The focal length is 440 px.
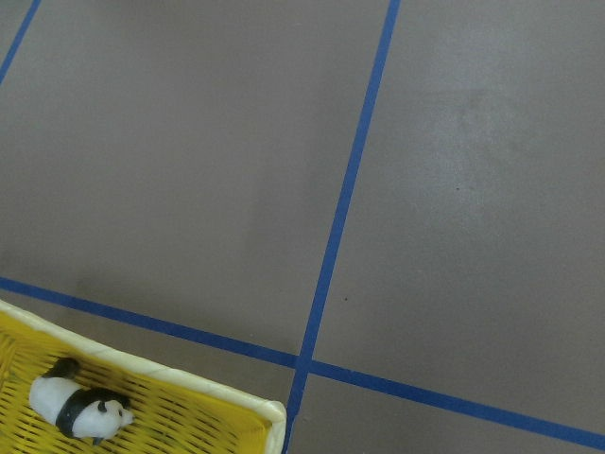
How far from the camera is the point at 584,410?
0.308 m

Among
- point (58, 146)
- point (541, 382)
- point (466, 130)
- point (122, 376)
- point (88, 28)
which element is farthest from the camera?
point (88, 28)

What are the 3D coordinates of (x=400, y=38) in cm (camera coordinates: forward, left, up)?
(41.2, -9.2, 17.7)

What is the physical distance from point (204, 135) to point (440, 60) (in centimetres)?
23.0

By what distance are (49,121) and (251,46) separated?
220 mm

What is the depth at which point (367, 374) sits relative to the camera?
1.100 ft

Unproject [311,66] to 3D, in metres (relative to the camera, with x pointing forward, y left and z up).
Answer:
(0.417, -0.008, 0.152)

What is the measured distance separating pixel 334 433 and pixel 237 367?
0.090 metres

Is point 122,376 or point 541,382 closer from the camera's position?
point 541,382

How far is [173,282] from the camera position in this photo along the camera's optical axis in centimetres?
37.8

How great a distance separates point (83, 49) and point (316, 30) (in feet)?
0.818

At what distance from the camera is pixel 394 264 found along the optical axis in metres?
0.355

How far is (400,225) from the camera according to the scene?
36.3 centimetres

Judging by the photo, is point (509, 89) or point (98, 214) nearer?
point (509, 89)

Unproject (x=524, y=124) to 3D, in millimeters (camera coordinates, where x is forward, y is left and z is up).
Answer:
(371, -189, 86)

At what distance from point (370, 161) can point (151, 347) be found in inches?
9.62

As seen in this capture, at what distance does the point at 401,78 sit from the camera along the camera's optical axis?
40.0 centimetres

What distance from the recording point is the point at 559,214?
347mm

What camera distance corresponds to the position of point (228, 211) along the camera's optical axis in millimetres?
389

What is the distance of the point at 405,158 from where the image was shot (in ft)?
1.241

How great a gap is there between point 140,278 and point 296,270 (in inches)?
5.46

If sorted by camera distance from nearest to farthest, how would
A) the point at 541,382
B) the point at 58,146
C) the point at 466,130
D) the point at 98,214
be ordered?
the point at 541,382, the point at 466,130, the point at 98,214, the point at 58,146
